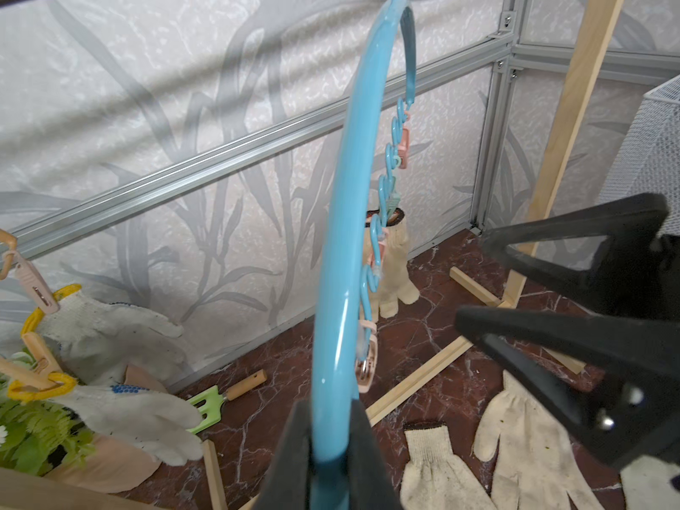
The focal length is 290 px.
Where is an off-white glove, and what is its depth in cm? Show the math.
Location: (107, 337)
Edges: (37, 325), (181, 363)
Size in the image = √((181 − 37)² + (363 − 325)²) = 149 px
Physical size ≈ 19.9 cm
Distance from the camera = focal length × physical size / size in the image = 290 × 19.9 / 149 = 38.7 cm
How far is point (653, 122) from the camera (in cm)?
32.9
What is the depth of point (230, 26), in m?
0.36
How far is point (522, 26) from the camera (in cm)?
50.7
